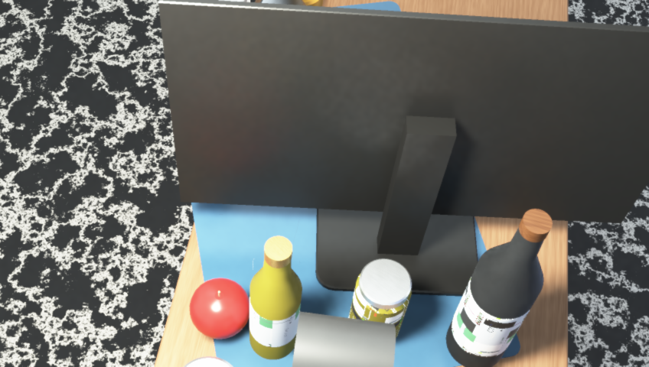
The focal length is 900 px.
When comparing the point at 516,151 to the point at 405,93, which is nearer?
the point at 405,93

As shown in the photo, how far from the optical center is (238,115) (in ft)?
3.307

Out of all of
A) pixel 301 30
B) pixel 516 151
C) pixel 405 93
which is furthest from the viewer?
pixel 516 151

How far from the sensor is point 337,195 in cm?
114.3

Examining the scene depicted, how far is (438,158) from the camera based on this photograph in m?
1.027

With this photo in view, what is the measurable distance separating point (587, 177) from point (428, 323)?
0.903 feet

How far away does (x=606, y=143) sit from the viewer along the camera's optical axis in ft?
3.423

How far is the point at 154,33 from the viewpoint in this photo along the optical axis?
2365 millimetres

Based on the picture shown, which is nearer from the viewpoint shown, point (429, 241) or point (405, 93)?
point (405, 93)

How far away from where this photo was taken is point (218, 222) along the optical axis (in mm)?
1233

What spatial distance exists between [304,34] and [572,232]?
1381 millimetres

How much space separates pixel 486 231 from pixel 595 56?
1.293 ft

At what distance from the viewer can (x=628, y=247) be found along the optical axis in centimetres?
210.2

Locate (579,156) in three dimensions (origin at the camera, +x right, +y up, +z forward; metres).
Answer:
(0.302, 0.032, 1.065)

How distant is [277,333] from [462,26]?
423 millimetres

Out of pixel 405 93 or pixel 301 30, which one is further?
pixel 405 93

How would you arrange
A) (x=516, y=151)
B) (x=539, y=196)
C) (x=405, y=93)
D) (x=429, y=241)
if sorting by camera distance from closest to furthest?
(x=405, y=93) < (x=516, y=151) < (x=539, y=196) < (x=429, y=241)

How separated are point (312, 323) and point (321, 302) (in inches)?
17.40

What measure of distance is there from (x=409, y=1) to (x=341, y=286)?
552 millimetres

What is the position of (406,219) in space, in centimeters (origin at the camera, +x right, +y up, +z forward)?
(10.4, -4.5, 113.8)

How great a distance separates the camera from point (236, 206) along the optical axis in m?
1.250

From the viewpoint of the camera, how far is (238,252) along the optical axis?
121.0 centimetres

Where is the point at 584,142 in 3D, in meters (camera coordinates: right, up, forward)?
(0.301, 0.047, 1.043)
